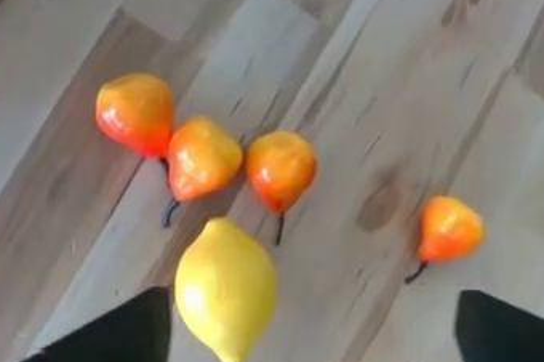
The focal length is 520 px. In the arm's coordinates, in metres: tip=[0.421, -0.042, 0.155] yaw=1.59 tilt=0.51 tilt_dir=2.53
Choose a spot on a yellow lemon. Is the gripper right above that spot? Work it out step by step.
Yellow lemon: pixel (224, 284)
Where the gripper would land: (213, 291)
Offset right in the picture ≈ 0.005 m
Offset up in the picture ≈ 0.003 m
Picture right, in the arm's axes = (cos(yaw), sin(yaw)) = (cos(1.59), sin(1.59)) = (-0.019, 1.000)
Picture up, in the arm's axes = (-sin(yaw), cos(yaw)) = (-1.000, -0.019)
Move = offset right * picture right + offset up * picture up = 0.005 * (-0.019, 1.000) + 0.003 * (-1.000, -0.019) = (-0.003, 0.005) m
Target = tip + move = (0.421, -0.042) + (-0.003, 0.005) = (0.418, -0.037) m
Distance to move = sqrt((-0.003)^2 + 0.005^2) = 0.006 m
Lined up (within 0.02 m)? 0.006 < 0.02, so yes
